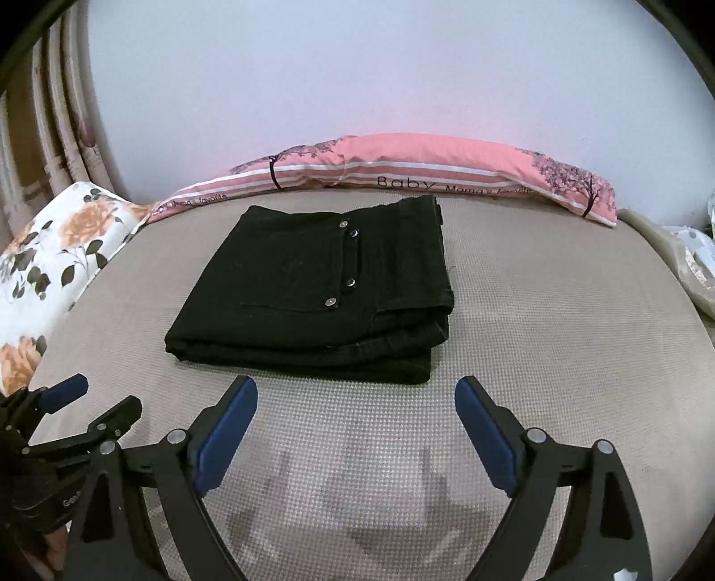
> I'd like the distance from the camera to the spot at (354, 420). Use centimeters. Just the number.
19.4
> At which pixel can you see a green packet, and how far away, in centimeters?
Can't see any green packet
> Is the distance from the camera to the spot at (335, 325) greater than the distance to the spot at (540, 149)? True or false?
False
